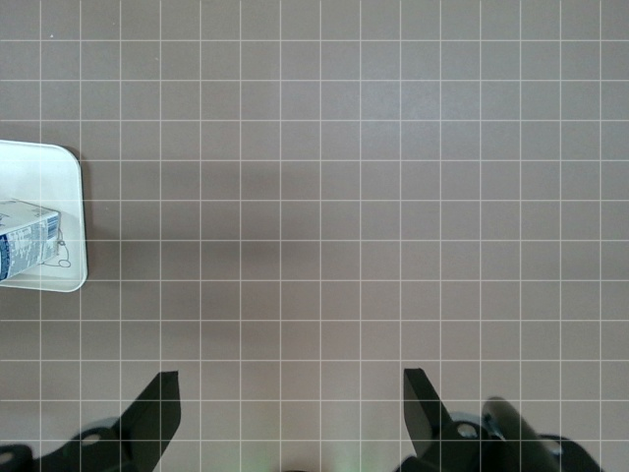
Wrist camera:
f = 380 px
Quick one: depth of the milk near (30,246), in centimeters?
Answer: About 50.0 cm
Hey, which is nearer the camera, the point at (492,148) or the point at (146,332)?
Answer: The point at (492,148)
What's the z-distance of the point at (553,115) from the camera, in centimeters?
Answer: About 50.1 cm
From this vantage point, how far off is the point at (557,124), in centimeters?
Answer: About 50.3 cm
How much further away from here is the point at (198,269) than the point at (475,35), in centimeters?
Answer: About 9.1 cm
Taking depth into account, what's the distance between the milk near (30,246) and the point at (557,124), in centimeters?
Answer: About 72.0 cm
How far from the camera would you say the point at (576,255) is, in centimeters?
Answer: About 54.9 cm
